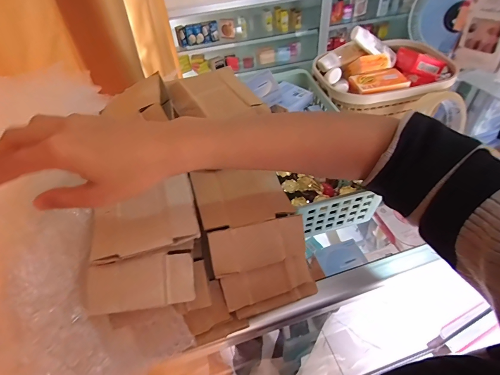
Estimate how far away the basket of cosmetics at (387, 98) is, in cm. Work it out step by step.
Endpoints: (314, 79), (459, 70)
Real size ≈ 24.2 cm
Apparent size = sqrt((459 - 314)^2 + (79 - 70)^2) = 145 px
Focal length ≈ 300 px
Depth = focal length * real size / apparent size = 300 * 24.2 / 145 = 50.1 cm
